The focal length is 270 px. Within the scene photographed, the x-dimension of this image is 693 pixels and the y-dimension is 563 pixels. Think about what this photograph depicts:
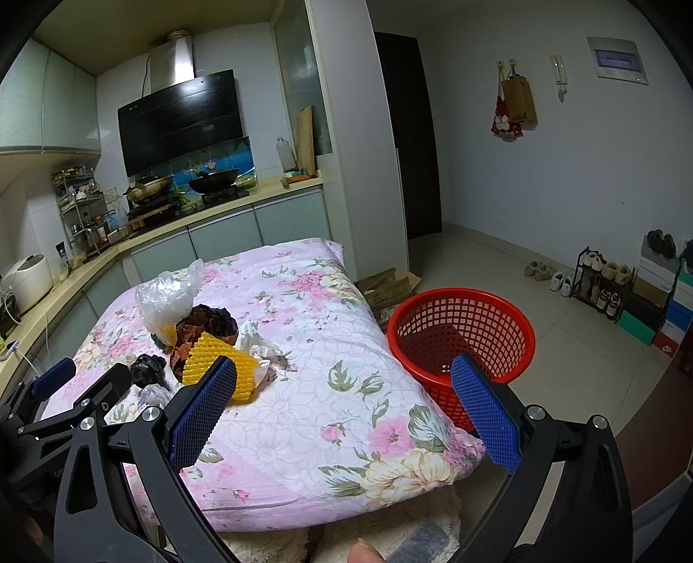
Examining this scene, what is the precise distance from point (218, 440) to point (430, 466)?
0.198 meters

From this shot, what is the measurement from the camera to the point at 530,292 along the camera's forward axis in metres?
1.393

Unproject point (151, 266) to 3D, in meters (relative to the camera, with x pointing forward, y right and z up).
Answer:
(1.133, -1.012, 0.093)

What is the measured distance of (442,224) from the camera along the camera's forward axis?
8.403 feet

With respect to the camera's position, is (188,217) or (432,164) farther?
(432,164)

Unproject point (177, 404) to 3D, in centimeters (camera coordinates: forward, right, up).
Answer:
(7.0, -5.6, -4.0)

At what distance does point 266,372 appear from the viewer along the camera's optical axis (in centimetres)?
27.5

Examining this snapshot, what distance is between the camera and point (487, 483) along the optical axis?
0.580 meters

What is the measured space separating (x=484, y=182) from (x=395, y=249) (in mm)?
1241

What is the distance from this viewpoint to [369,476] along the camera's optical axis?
169 millimetres

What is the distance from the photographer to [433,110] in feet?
6.555

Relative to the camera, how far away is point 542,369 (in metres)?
0.898

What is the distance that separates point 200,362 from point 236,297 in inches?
9.69

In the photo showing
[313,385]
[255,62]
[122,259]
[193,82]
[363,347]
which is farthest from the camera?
[255,62]

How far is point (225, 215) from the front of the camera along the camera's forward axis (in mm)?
1223

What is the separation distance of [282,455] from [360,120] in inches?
48.37

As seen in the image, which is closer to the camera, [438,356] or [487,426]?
[487,426]

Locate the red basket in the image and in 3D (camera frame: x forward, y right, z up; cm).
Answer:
[459,338], at (43.0, 20.2, -9.5)
